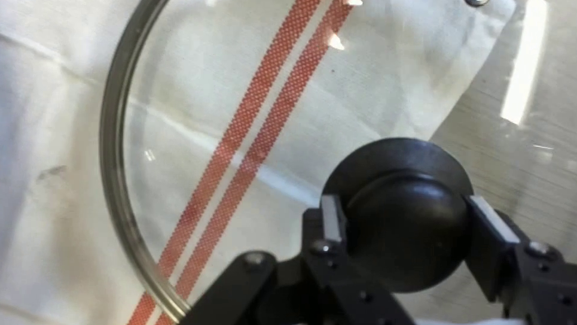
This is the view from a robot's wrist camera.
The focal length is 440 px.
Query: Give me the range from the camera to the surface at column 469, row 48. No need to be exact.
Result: About 21 cm.
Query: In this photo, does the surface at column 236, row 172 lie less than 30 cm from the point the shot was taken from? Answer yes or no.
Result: Yes.
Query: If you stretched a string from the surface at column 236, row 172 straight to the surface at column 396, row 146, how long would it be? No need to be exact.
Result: About 10 cm.
